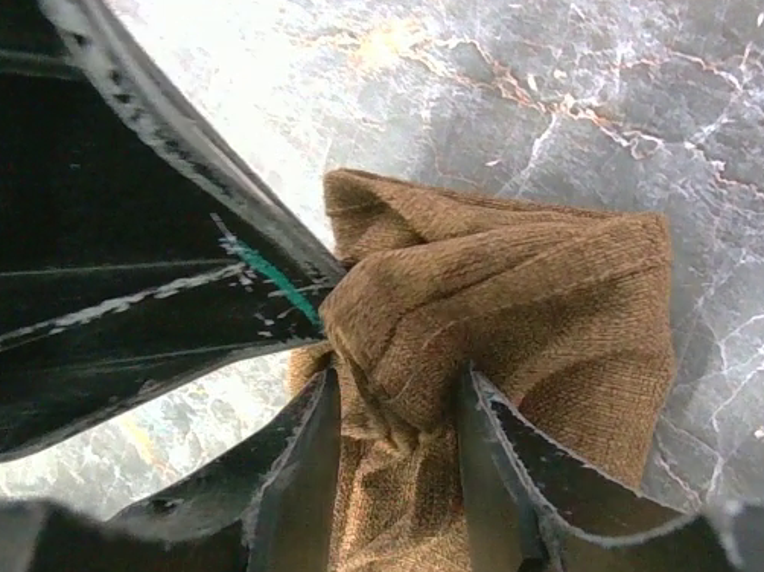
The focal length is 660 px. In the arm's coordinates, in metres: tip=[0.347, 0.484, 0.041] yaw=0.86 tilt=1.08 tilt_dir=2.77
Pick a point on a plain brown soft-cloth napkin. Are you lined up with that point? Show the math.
Plain brown soft-cloth napkin: pixel (510, 285)
Going straight down, the gripper lands at: (399, 385)
Error right in the picture ≈ 0.029 m
Error up in the picture ≈ 0.020 m
Picture right, in the arm's axes = (cos(yaw), sin(yaw)) = (cos(0.86), sin(0.86)) = (0.652, 0.758)
Picture up, in the arm's axes = (-sin(yaw), cos(yaw)) = (-0.758, 0.652)
Move = error right × picture right + error up × picture up = 0.029 × (0.652, 0.758) + 0.020 × (-0.758, 0.652) = (0.004, 0.035) m
New position = tip + move = (0.347, 0.484) + (0.004, 0.035) = (0.351, 0.519) m
Length of the move = √(0.004² + 0.035²) = 0.035 m
Lined up (within 0.02 m)? 0.035 ≥ 0.02, so no
